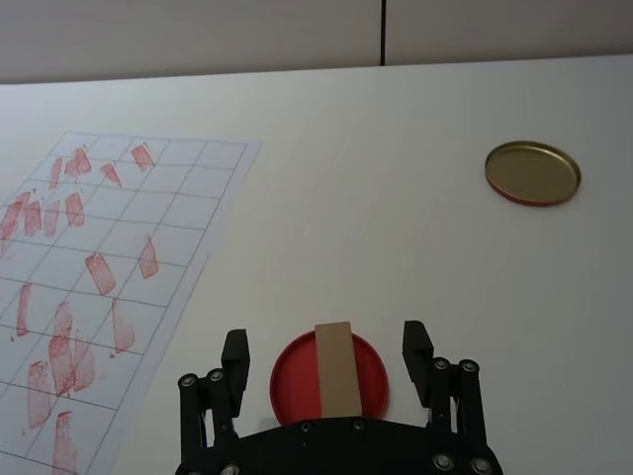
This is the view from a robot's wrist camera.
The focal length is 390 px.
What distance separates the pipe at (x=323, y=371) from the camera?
not in view
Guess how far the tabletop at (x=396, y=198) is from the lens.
roughly 289 mm
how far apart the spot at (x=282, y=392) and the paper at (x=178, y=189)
roughly 189 mm
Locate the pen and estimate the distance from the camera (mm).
pen not visible
